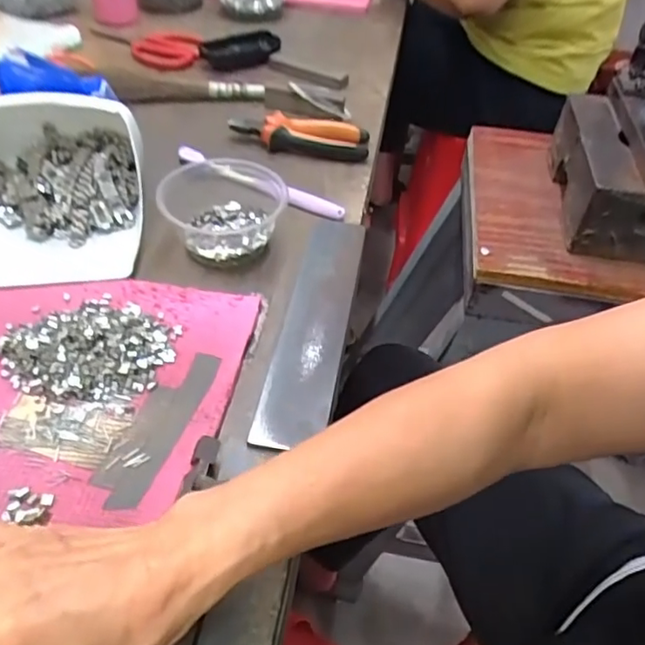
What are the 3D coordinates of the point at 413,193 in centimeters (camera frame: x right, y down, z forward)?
(23.3, -32.9, 149.4)

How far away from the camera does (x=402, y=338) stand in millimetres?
1063

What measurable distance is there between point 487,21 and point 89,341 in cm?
100.1

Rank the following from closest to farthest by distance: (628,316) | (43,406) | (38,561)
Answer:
(38,561)
(628,316)
(43,406)

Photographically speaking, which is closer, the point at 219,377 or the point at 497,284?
the point at 219,377

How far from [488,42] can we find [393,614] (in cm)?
107.0

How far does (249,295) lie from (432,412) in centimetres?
20.8

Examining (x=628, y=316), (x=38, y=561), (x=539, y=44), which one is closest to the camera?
(x=38, y=561)

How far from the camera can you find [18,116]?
52.7 cm

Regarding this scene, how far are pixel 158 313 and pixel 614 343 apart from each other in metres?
0.312

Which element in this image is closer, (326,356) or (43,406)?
(43,406)

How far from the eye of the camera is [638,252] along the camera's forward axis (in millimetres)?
592

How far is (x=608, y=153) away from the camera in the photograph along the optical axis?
0.610m

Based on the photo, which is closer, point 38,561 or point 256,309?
point 38,561

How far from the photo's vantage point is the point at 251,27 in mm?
956

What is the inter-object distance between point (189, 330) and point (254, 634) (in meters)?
0.212

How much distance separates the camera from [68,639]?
23.0 cm

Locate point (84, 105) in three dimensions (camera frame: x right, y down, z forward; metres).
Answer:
(-0.207, -0.189, 0.510)

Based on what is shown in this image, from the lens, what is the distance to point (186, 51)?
77.7 centimetres

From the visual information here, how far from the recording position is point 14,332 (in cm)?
41.9

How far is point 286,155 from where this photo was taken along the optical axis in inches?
25.08

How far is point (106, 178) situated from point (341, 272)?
0.225 metres

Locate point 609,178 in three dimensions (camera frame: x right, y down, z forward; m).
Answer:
(0.278, -0.140, 0.565)
